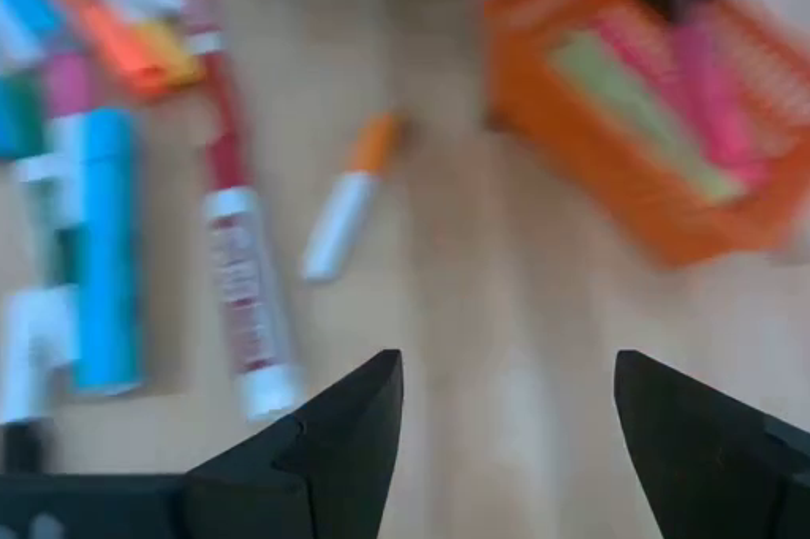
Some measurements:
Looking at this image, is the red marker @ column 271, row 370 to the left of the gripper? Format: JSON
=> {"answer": true}
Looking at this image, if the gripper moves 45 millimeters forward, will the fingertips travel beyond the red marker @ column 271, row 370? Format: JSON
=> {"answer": false}
